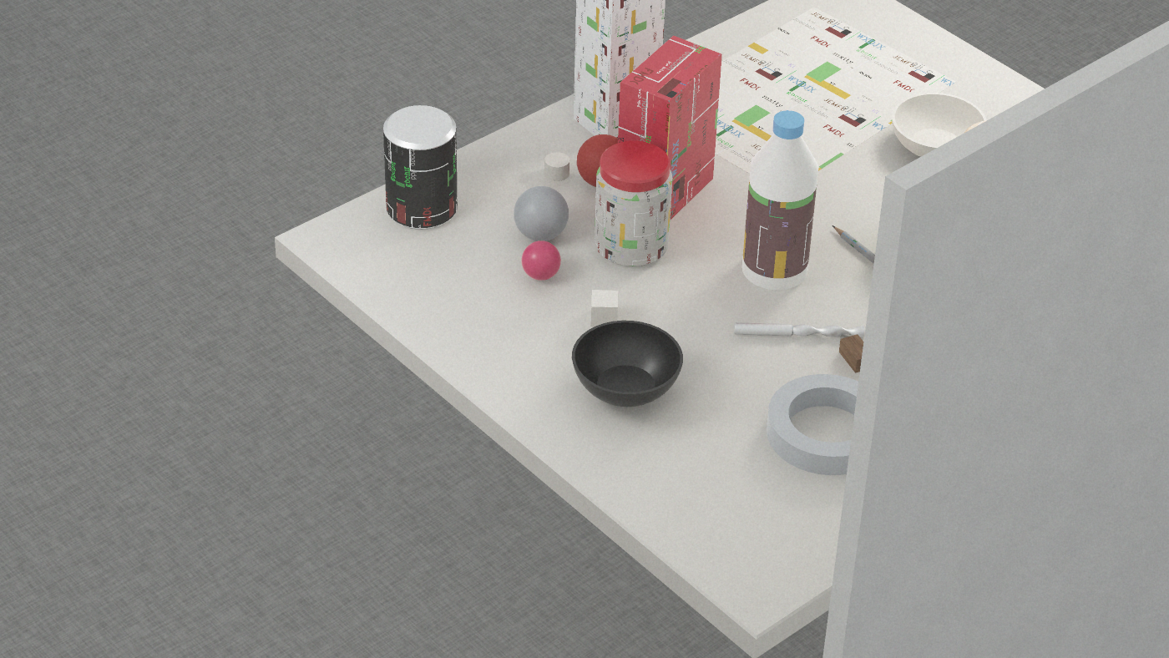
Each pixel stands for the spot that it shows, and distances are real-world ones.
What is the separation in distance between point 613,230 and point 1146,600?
2.100 feet

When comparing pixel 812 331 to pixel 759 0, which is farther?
pixel 759 0

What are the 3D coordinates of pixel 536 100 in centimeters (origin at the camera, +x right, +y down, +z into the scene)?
(-7.4, -35.1, 374.7)

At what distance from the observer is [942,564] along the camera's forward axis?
202.8cm

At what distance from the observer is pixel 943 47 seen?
279.7 cm

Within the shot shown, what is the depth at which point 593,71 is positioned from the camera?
2601 mm

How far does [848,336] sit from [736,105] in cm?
41.8

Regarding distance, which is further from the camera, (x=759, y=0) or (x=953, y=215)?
(x=759, y=0)

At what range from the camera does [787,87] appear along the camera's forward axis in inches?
107.46

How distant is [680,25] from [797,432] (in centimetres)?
174.8

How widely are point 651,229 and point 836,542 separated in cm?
42.0

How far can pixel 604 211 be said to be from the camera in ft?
8.026

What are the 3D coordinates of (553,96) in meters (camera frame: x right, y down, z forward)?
(-0.048, -0.358, 3.757)

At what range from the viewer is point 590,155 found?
2.546m

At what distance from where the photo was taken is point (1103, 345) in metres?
2.017

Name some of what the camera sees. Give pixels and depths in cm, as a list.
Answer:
- jar (633, 204): 242.3 cm

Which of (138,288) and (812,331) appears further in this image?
(138,288)

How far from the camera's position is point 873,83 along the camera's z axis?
8.983 feet
